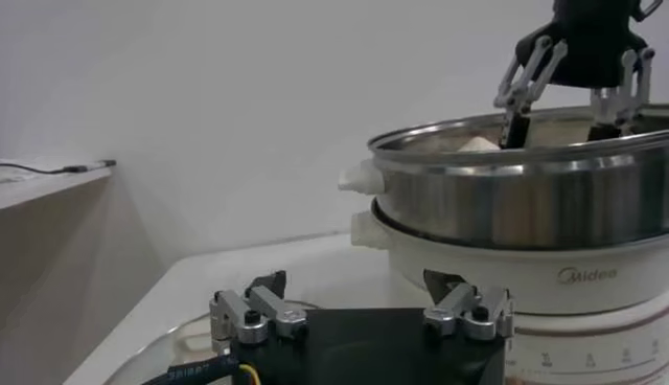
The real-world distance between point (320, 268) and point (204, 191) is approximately 11.3 inches.
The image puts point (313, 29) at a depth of 24.2 inches.
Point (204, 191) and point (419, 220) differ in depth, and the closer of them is point (419, 220).
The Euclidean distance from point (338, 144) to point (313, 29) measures 8.3 inches.
